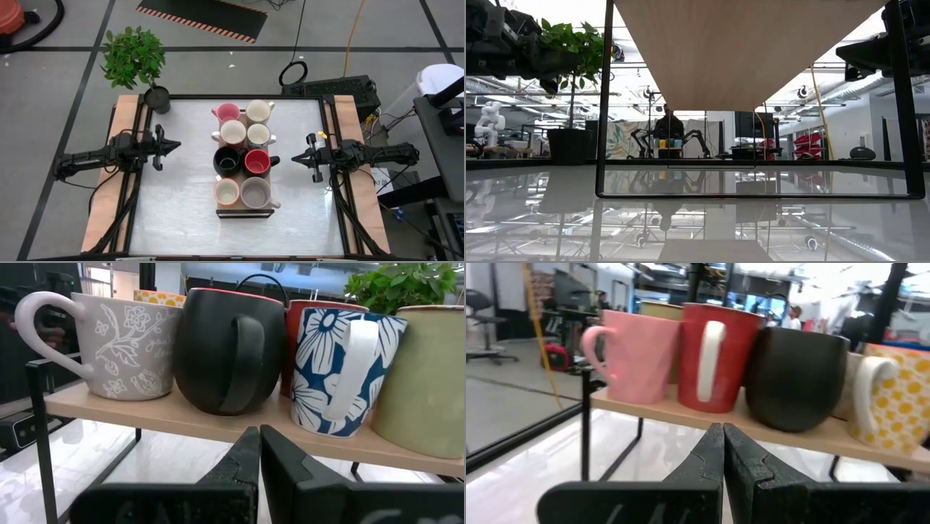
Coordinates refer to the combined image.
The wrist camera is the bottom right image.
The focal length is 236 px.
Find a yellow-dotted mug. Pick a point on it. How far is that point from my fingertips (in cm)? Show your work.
Where the fingertips would meet: pixel (721, 437), depth ≈ 11.0 cm
Yellow-dotted mug: pixel (894, 394), depth ≈ 23.8 cm
Ahead = object depth - fingertip depth = 23.8 - 11.0 = 12.8 cm
Right of the fingertips ≈ 18.9 cm
Down from the fingertips ≈ -2.1 cm
Total distance = sqrt(ahead^2 + right^2 + down^2) = sqrt(12.8^2 + 18.9^2 + (-2.1)^2) = 22.9 cm
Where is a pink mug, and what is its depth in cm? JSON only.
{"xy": [636, 353], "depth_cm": 26.1}
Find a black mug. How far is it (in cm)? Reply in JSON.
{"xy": [796, 380], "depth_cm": 23.5}
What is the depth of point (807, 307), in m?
4.74
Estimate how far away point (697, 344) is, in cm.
26.1
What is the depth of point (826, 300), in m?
4.66
